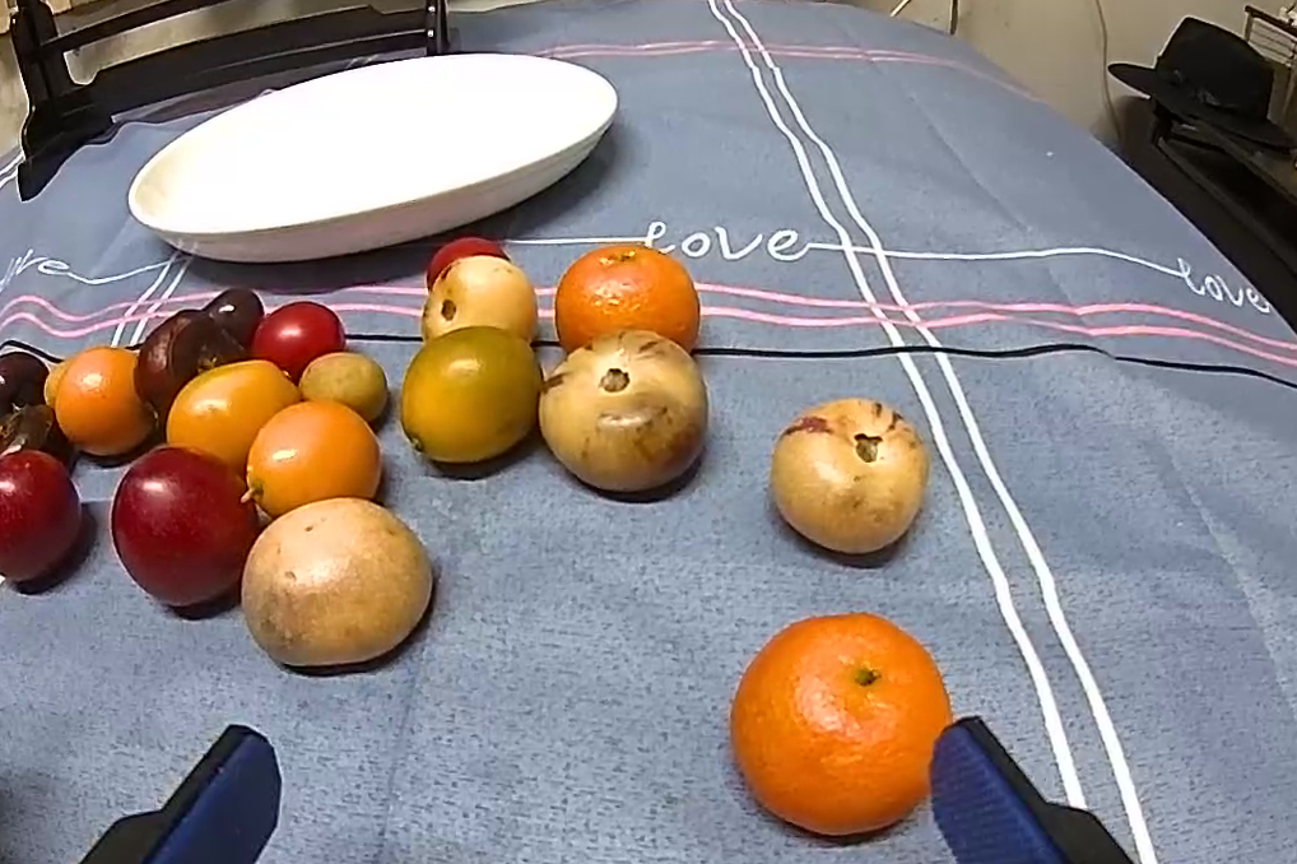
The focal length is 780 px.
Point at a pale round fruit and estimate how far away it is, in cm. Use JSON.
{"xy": [338, 579], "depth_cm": 16.1}
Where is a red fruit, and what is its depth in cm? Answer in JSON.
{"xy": [182, 521], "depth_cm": 17.1}
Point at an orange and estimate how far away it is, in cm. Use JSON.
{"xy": [841, 711], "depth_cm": 13.0}
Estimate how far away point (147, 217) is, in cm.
28.7
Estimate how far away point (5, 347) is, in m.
0.28
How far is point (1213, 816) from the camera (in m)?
0.13
